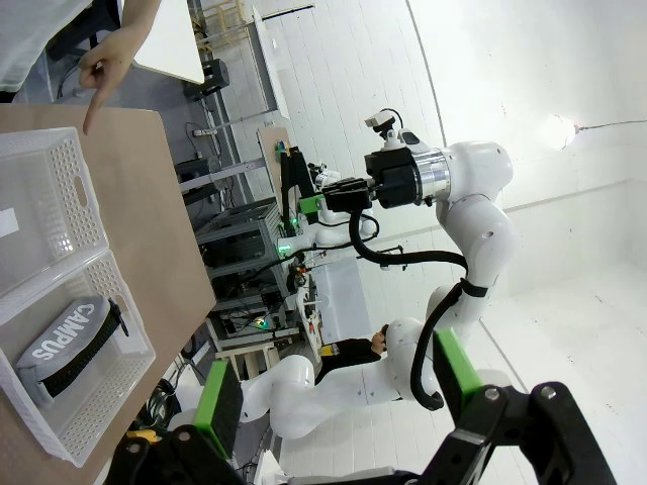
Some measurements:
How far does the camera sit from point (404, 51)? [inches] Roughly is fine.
128 inches, roughly.
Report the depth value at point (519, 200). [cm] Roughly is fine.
I'd estimate 362 centimeters.
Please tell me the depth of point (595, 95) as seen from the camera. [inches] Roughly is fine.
121 inches from the camera.
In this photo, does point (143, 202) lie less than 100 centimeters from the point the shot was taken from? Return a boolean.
True
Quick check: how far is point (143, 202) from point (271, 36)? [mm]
I get 3282 millimeters.
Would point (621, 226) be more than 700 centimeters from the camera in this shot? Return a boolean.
False
